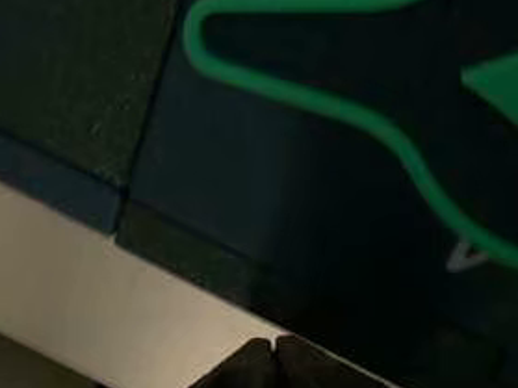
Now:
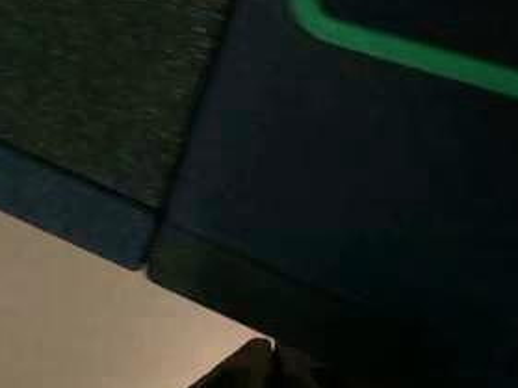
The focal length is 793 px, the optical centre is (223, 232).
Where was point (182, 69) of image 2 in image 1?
moved
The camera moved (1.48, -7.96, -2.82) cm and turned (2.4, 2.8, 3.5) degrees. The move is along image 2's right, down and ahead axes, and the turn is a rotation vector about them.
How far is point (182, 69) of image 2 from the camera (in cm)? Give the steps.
Match in image 1: it moved, so can't triangulate
Estimated depth ~ 9.3 cm
